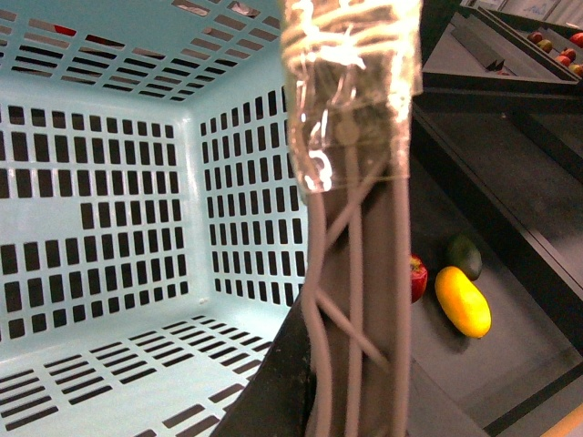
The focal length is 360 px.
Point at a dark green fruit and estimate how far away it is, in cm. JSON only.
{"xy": [462, 254], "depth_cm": 67.3}
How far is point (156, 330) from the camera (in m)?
0.301
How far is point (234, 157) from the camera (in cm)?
29.6
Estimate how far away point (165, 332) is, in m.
0.292
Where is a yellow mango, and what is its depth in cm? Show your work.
Location: (465, 305)
Edges: (447, 315), (478, 289)
Span in pixels = √((478 − 447)² + (315 − 289)²) = 40 px
Physical span ≈ 6.8 cm
Depth = focal length × physical span / span in pixels = 360 × 6.8 / 40 = 61.2 cm
